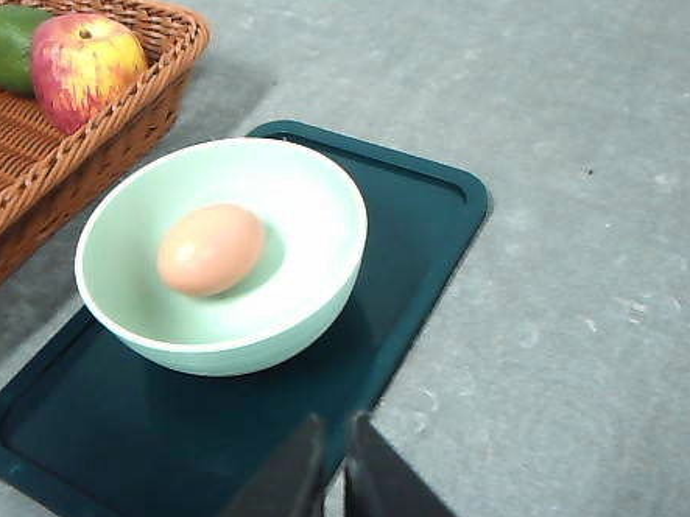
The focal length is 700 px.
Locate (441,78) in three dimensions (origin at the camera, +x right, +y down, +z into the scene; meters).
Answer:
(0.066, -0.123, 0.487)

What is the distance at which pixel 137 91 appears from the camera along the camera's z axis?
0.400m

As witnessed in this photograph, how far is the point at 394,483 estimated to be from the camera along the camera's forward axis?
0.097 m

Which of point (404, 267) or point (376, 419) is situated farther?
point (404, 267)

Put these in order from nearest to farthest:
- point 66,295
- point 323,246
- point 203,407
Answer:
point 203,407
point 323,246
point 66,295

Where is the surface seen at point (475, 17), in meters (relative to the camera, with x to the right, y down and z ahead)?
(0.097, -0.180, 0.532)

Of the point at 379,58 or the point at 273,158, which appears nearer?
the point at 273,158

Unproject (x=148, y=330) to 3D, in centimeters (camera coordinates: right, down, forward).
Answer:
(-9.2, 3.4, 32.9)

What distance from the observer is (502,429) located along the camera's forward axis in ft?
1.036

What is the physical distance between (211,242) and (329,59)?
0.723 feet

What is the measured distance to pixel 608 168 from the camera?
417mm

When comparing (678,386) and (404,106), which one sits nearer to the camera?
(678,386)

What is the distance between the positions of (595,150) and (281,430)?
0.836ft

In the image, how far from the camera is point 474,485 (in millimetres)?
300

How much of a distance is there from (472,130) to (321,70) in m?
0.123

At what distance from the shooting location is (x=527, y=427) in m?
0.315

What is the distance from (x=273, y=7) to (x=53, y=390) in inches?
14.07

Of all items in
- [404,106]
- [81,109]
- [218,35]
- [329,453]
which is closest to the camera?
[329,453]

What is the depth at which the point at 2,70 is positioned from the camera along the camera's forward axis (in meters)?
0.462

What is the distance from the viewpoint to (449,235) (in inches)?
15.18

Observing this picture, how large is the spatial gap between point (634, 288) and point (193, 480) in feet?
0.767

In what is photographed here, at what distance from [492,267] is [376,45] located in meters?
0.222

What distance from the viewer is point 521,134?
443 mm
